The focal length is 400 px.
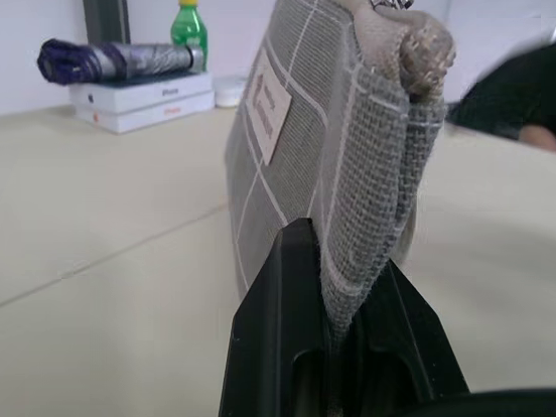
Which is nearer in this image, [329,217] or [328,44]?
[329,217]

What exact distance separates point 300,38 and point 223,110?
1.597 ft

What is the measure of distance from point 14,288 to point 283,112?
214 millimetres

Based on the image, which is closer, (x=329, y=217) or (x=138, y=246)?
(x=329, y=217)

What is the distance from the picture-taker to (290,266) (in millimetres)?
68

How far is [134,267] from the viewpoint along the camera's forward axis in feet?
0.89

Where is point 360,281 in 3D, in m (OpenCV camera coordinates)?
(0.012, 0.011, 0.061)

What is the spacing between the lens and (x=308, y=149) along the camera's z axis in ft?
0.38

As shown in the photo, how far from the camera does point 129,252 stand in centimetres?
28.6

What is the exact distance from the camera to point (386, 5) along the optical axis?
0.08m

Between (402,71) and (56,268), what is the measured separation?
272 mm

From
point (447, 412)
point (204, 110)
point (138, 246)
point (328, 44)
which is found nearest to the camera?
point (447, 412)

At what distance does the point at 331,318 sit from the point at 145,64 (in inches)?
21.29

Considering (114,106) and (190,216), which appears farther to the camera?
(114,106)

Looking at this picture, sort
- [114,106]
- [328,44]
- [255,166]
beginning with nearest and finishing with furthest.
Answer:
[328,44]
[255,166]
[114,106]

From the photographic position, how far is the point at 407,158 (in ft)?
0.20

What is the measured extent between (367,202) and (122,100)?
0.48m

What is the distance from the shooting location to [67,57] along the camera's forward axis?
0.45 metres

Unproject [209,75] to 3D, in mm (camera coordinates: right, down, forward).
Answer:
(-102, -198, 587)

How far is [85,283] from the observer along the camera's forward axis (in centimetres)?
25.6

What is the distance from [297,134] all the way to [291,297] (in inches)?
2.87

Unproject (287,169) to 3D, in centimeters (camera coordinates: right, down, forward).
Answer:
(0.3, -1.2, 12.8)

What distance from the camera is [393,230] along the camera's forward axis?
0.06 m
